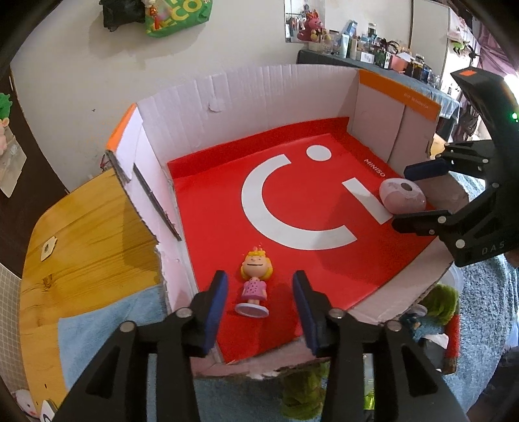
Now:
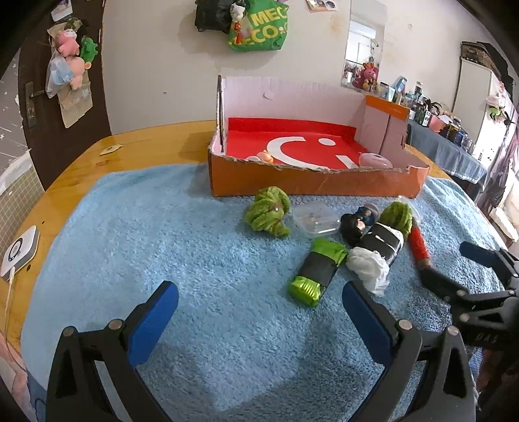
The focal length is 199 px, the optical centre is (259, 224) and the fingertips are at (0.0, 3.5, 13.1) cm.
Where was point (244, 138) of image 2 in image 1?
[201, 189]
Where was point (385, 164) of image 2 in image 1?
[421, 202]
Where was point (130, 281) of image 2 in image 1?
out of view
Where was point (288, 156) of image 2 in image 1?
[281, 221]
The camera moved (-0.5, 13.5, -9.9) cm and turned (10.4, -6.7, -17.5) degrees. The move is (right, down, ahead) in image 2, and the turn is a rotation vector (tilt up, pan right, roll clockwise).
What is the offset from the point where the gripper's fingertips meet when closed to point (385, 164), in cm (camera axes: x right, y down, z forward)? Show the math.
Match in image 1: (421, 202)
Lens distortion: too large to triangulate
Depth ≈ 22.6 cm
Right of the camera ≈ 17.4 cm
Down from the camera ≈ -8.4 cm
From the fingertips = (right, down, depth) - fingertips = (17.4, -8.4, 22.6) - (0.0, 3.5, 13.1) = (17.4, -11.9, 9.5) cm
If I closed now, would that point be between the fingertips? no
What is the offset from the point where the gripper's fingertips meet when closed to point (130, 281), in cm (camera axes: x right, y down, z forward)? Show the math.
Match in image 1: out of view, so can't triangulate
Depth ≈ 12.3 cm
Right of the camera ≈ -9.8 cm
Down from the camera ≈ 4.3 cm
From the fingertips = (right, down, depth) - fingertips = (-9.8, 4.3, 12.3) - (0.0, 3.5, 13.1) = (-9.8, 0.8, -0.8) cm
If I closed now, would that point be between the fingertips? no
